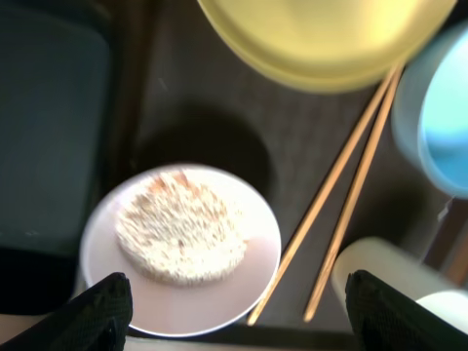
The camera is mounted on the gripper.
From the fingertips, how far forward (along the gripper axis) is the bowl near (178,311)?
8.9 cm
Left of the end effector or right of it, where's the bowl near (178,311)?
left
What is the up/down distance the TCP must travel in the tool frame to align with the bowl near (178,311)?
down 11.4 cm
